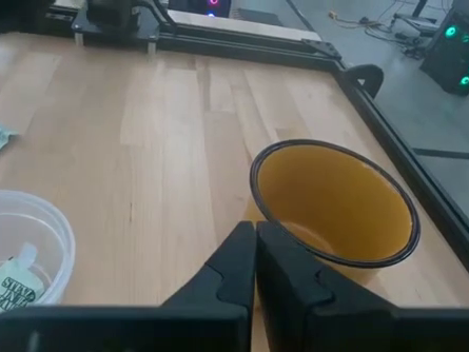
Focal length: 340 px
1. Along the line the hand is pointing, how far ahead of the fingertips does the orange cup lie (meters)? Tell me briefly.
Around 0.160m to go.
2. Is the orange cup found on the right side of the jaws from the camera's view?
yes
